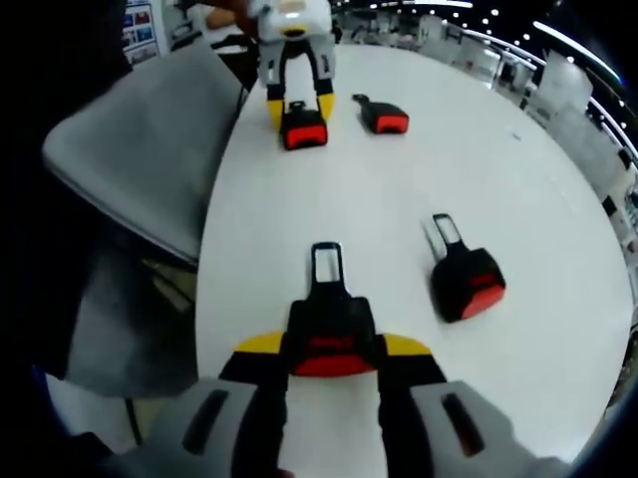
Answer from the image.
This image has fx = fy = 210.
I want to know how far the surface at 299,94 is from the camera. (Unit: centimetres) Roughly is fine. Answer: 34 centimetres.
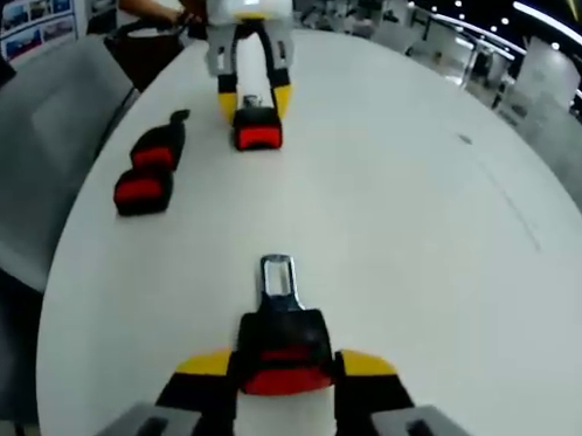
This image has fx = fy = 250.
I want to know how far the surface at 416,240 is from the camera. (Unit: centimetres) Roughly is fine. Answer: 20 centimetres.
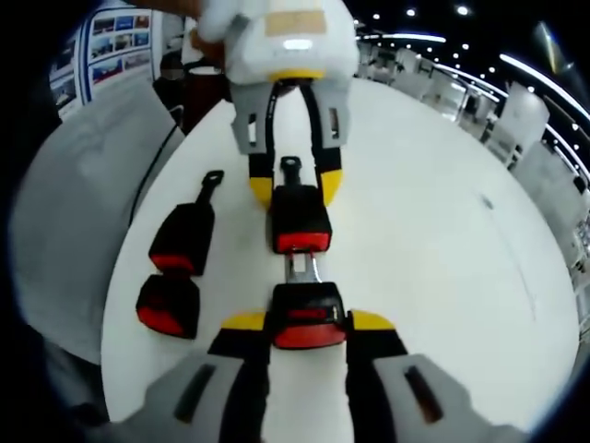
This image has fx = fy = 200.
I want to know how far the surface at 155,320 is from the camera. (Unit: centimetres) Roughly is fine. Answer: 10 centimetres.
